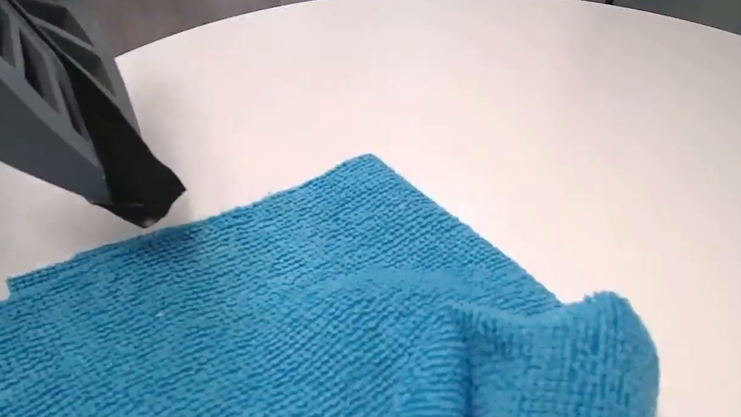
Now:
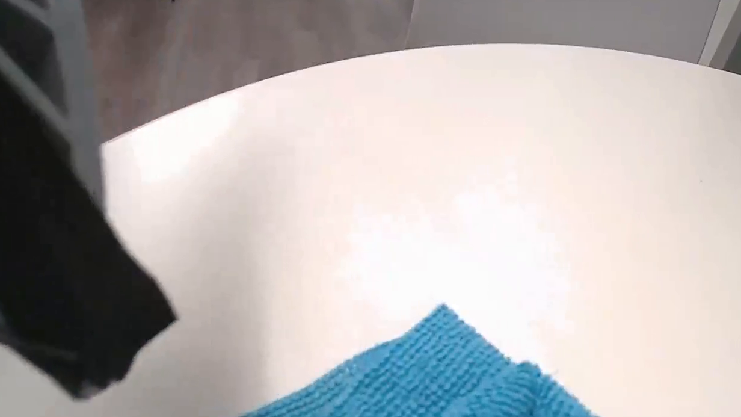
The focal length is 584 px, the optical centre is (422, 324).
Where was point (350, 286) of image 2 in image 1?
[265, 156]
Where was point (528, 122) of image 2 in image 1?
[389, 47]
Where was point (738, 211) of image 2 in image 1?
[566, 89]
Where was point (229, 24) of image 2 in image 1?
hidden
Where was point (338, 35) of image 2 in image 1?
hidden
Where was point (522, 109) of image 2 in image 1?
[384, 39]
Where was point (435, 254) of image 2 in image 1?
[326, 133]
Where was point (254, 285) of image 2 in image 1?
[193, 162]
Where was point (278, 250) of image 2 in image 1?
[206, 141]
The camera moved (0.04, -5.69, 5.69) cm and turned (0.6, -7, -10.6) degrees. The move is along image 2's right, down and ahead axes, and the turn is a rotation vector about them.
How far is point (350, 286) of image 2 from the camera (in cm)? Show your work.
Match in image 1: (265, 156)
Lens distortion: small
Without the rotation = (265, 156) rotated by (-0.6, 7, 10.6) degrees = (371, 147)
Shift in y = 147 − 286 = -139 px
Pixels from centre = 147 − 324 = -177 px
Depth = (focal length × move down − pixels from centre × move ahead) ÷ shift = (584 × (-5.69) − (-177) × 5.69) ÷ (-139) = (-3322.96 − (-1007.13)) ÷ (-139) = -2315.83 ÷ (-139) = 16.7 cm
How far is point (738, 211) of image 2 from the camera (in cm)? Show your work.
Match in image 1: (566, 89)
Lens distortion: too large to triangulate
Depth by eye ≈ 25.0 cm
